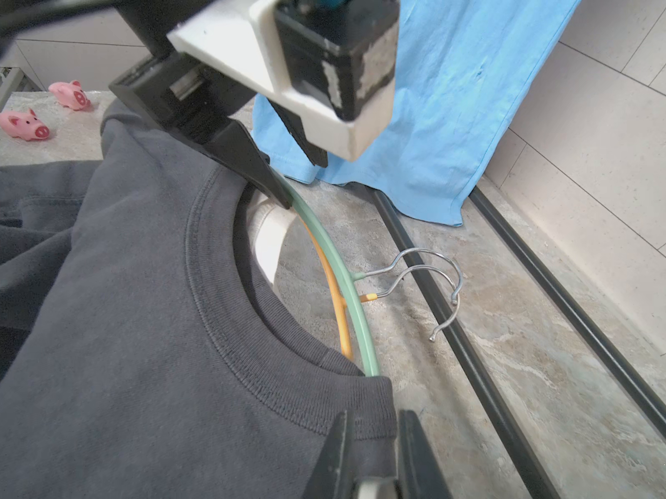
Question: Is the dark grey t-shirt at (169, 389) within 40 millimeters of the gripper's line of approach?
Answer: no

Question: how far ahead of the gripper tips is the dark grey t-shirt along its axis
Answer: 20 millimeters

